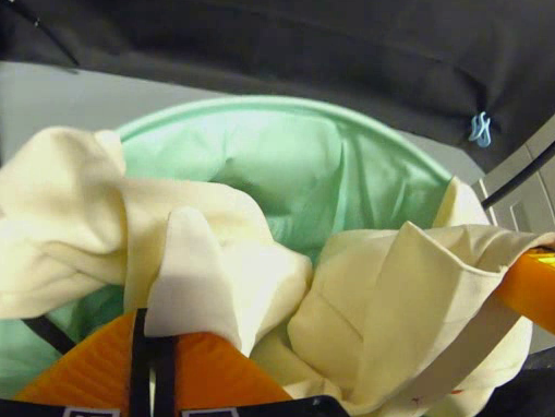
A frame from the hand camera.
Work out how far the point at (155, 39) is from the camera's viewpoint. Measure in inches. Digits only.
27.0

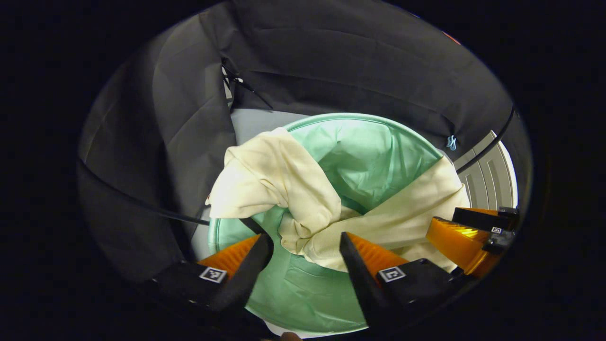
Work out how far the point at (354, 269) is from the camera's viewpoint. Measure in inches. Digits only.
3.4

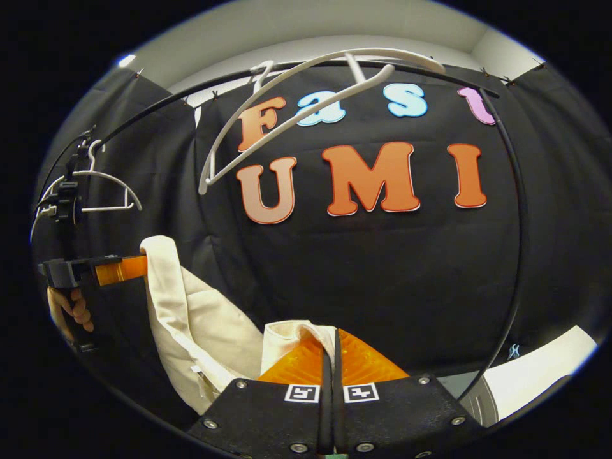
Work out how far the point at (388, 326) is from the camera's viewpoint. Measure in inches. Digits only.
32.3

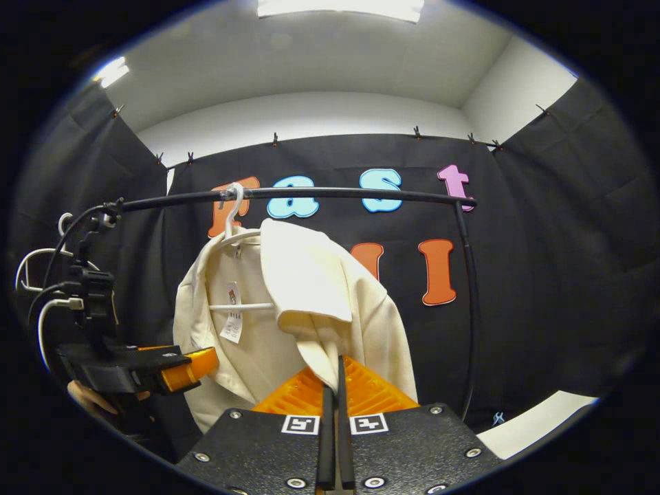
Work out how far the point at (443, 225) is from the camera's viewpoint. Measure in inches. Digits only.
36.7

